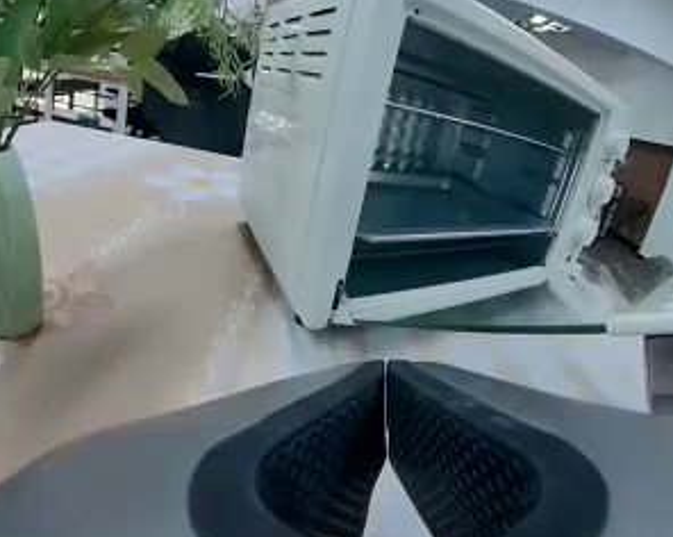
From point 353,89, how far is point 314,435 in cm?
17.3

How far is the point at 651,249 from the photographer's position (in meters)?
3.087

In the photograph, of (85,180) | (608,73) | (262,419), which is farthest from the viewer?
(608,73)

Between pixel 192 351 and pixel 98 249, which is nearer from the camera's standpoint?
pixel 192 351

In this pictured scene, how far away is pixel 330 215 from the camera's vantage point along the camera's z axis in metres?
0.220

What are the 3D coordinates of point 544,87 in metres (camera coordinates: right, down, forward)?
(0.198, -0.167, 0.260)

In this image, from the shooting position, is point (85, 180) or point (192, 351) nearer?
point (192, 351)

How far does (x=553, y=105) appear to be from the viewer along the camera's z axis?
33.3 centimetres

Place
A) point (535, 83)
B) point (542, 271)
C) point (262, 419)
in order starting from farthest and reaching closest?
1. point (542, 271)
2. point (535, 83)
3. point (262, 419)

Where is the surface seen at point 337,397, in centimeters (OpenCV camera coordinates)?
(0.0, 3.5, 9.5)

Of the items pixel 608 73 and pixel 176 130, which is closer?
pixel 176 130

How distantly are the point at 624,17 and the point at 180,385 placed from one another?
4.112 meters

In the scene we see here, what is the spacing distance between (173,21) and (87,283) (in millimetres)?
234

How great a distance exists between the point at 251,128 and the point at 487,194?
0.355 meters

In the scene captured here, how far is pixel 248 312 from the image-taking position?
1.005ft

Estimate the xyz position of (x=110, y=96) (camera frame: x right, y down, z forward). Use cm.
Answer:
(-244.6, -167.8, 305.4)

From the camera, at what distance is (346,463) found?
96mm

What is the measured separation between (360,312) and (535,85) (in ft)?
0.861

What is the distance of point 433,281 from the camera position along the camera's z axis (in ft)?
0.977

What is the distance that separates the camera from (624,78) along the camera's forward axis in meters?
3.079

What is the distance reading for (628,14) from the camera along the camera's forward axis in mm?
2000

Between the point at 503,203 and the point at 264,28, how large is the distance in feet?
1.309

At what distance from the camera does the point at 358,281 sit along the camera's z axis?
27.3 centimetres
